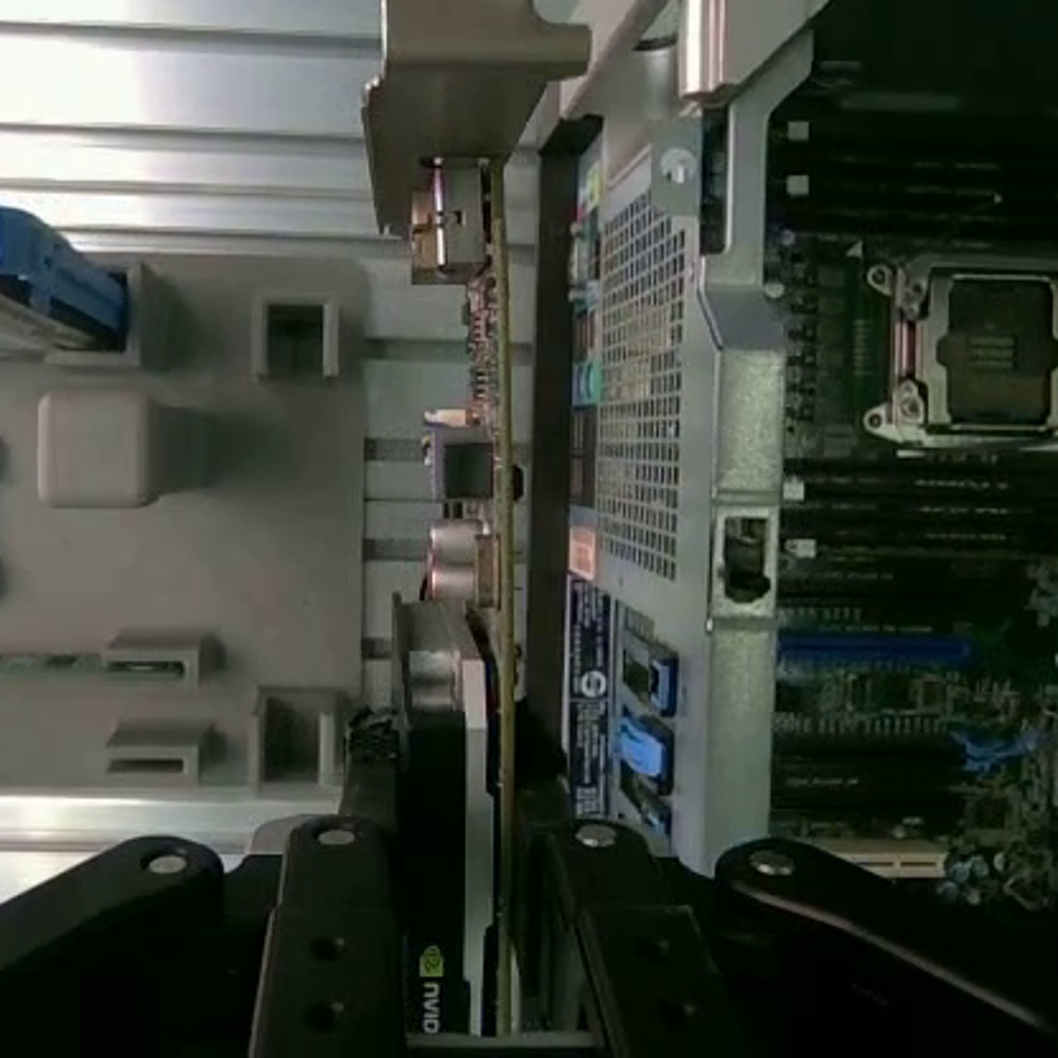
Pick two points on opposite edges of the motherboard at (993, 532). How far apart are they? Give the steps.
Real span ~ 30.6 cm
Opposite edges: (993, 118), (993, 901)
Span in pixels = 901 - 118 = 783 px
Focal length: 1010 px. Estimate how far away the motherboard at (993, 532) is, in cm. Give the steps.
Distance from the camera = focal length * real span / span in pixels = 1010 * 30.6 / 783 = 39.5 cm
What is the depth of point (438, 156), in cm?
14.9
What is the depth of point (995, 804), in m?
0.390
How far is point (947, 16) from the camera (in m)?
0.287
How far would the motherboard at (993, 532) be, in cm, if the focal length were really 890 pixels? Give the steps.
Distance from the camera = focal length * real span / span in pixels = 890 * 30.6 / 783 = 34.8 cm
